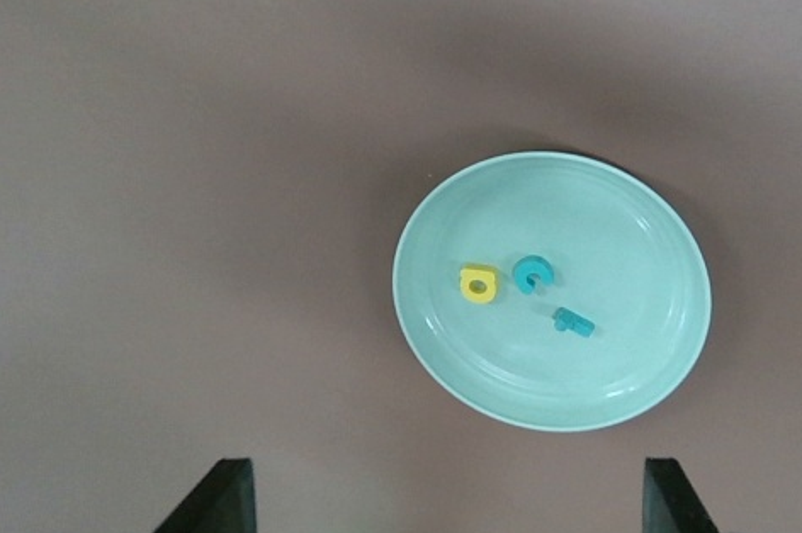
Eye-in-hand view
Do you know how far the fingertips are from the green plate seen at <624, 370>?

11.4 inches, roughly.

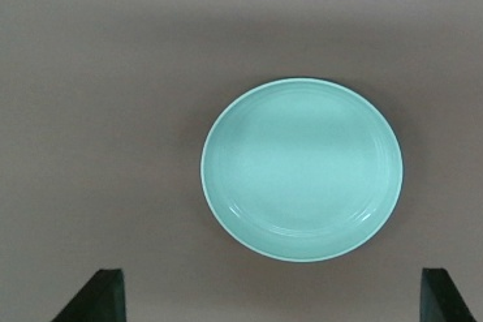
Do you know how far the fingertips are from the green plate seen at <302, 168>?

14.0 inches, roughly.

